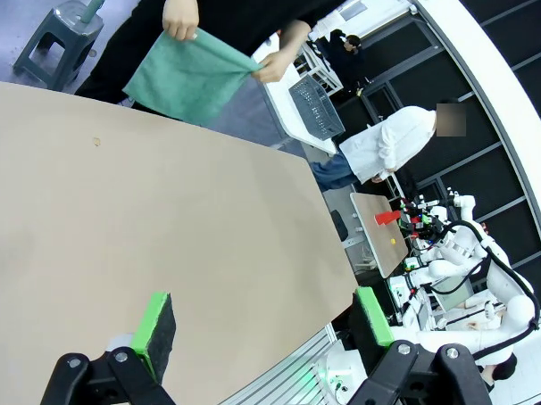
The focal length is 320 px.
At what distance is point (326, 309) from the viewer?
90.0cm

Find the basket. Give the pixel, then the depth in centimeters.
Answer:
[313,106], 177.2 centimeters

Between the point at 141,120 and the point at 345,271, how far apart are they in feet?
2.810

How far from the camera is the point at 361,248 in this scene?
2.216 meters

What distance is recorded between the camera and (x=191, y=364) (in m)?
0.471

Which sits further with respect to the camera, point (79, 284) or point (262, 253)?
point (262, 253)

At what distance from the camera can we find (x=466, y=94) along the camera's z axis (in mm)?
3538

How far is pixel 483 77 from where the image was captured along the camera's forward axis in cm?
333.1

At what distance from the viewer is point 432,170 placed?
3.800 meters

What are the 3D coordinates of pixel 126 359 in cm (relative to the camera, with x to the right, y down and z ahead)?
(-4.9, 5.3, 9.4)

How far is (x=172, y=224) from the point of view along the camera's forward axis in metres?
0.582

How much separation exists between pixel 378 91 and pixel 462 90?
118.3 centimetres

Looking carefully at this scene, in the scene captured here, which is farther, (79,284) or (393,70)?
(393,70)

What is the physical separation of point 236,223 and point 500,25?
15.397 feet

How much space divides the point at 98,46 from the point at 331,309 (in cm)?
207.8

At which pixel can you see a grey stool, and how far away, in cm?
(64,38), 113.9 cm

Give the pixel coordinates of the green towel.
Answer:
[190,74]

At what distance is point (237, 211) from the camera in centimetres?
76.1

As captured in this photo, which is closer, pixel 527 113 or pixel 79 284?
pixel 79 284

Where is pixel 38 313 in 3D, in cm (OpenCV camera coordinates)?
(-29.0, 13.8, 31.6)
